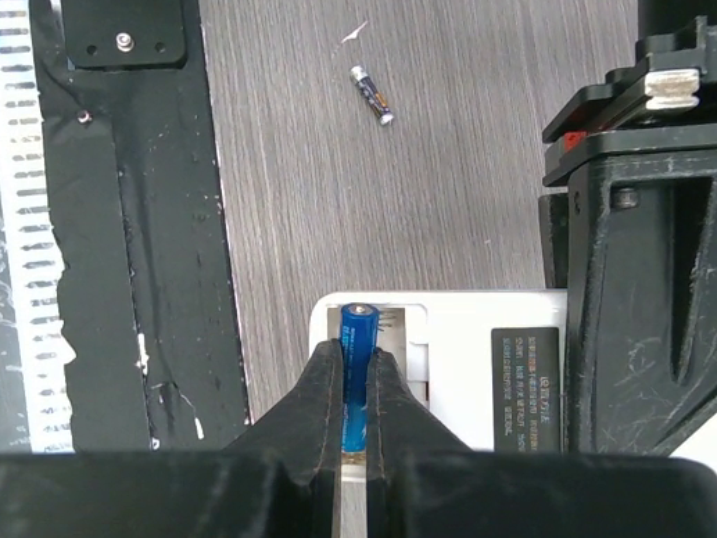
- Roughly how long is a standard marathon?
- About 42.2 kilometres
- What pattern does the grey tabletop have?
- The tabletop has a streaky, wood-grain pattern.
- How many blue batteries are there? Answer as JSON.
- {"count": 1}
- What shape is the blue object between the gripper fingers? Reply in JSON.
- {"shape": "cylinder"}
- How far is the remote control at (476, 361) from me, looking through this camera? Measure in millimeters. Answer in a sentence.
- From the lens, the remote control at (476, 361) is about 139 millimeters away.
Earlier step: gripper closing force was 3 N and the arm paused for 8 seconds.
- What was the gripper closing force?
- 3 N
